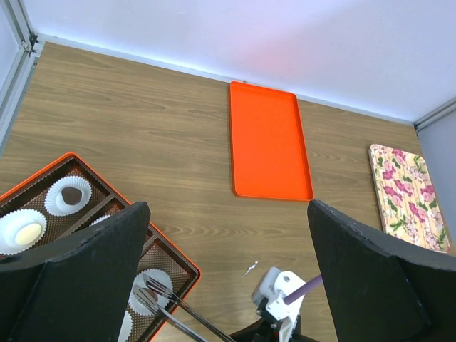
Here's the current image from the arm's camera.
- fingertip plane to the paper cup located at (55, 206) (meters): 0.18
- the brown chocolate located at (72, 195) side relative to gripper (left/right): left
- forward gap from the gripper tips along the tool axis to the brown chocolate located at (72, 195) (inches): 8
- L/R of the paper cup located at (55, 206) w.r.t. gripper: left
